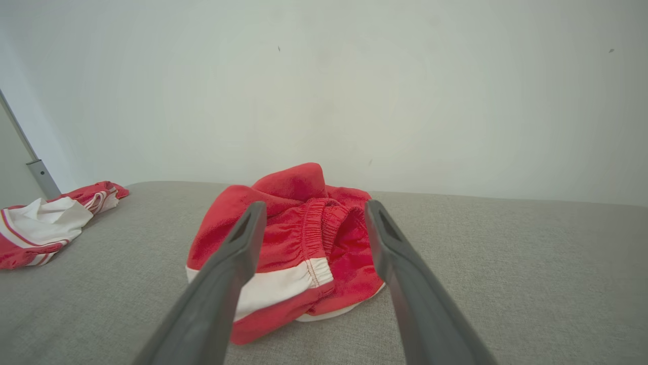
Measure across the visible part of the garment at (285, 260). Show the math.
Physical span ≈ 13.2 cm
Edge pixels: (261, 179), (304, 321)
Span in the image = √((304 − 261)² + (321 − 179)²) = 148 px
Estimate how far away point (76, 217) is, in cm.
37.1
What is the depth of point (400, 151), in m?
0.530
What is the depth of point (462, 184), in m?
0.519
